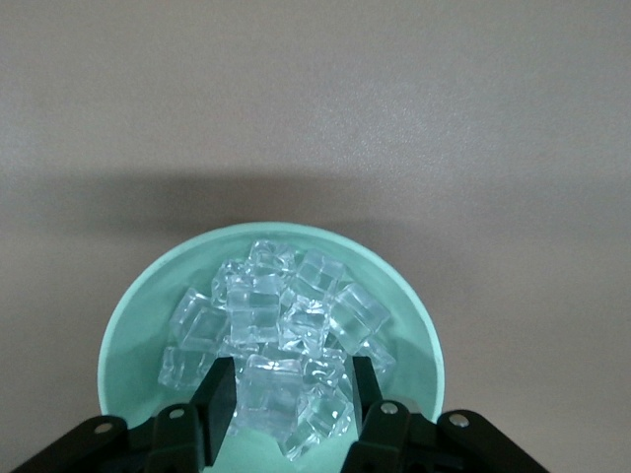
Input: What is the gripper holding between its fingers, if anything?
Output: Nothing clearly held
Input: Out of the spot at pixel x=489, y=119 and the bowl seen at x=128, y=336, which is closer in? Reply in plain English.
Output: Between the spot at pixel x=489, y=119 and the bowl seen at x=128, y=336, the one closer to the camera is the bowl seen at x=128, y=336.
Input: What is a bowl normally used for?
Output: Holding food or other items
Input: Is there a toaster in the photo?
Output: No
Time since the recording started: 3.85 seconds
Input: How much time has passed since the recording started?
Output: 3.85 seconds
